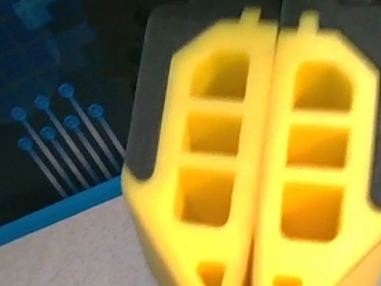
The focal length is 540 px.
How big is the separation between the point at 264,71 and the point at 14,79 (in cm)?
62.4

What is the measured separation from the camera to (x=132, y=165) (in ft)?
0.32

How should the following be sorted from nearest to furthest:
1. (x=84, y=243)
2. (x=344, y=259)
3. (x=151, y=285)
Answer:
(x=344, y=259) < (x=151, y=285) < (x=84, y=243)

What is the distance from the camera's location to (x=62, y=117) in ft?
2.30

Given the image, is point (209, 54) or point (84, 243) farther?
point (84, 243)

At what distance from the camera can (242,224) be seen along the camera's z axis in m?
0.09

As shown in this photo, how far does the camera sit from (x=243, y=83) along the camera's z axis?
0.11 m

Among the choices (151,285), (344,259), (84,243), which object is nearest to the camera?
(344,259)

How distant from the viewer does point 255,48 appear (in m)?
0.10

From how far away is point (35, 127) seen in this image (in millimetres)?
710

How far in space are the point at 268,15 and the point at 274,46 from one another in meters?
0.01

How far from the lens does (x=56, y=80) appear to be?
2.223 feet

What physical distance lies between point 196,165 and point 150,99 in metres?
0.02

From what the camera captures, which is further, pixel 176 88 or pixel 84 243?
pixel 84 243

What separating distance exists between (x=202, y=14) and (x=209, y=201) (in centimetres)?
3.8

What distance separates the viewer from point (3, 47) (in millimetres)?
661

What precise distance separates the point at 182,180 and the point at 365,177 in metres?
0.03

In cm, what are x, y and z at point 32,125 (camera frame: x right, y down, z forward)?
(-20.3, -2.1, 70.9)

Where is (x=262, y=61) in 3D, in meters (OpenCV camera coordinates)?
(0.014, -0.015, 0.102)

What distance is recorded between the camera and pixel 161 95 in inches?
4.07

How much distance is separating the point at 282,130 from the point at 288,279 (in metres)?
0.03

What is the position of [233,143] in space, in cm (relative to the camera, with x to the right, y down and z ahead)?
(0.8, 0.0, 10.1)
